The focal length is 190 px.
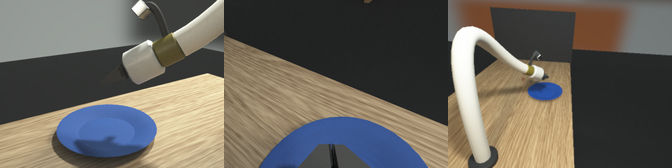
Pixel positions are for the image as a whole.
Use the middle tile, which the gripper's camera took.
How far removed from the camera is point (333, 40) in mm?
2086

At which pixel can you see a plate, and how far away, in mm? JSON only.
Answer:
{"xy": [362, 143], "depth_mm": 247}

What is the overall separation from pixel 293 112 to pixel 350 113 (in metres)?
0.10

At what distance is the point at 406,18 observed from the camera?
2189 millimetres

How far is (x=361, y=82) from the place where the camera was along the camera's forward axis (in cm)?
158.1

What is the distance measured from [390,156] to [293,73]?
0.796 feet

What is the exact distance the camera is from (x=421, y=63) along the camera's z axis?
1.64 metres

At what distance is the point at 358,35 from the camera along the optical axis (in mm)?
2083

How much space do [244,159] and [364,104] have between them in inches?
7.88

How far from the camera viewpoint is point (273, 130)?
0.29 m

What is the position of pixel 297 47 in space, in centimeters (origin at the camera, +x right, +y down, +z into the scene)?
(-43.7, -41.1, 209.3)

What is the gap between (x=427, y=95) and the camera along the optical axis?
4.598ft

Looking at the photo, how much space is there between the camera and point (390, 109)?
29.0 cm

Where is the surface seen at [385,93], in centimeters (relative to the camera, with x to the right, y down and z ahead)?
(37.4, 7.7, 146.2)
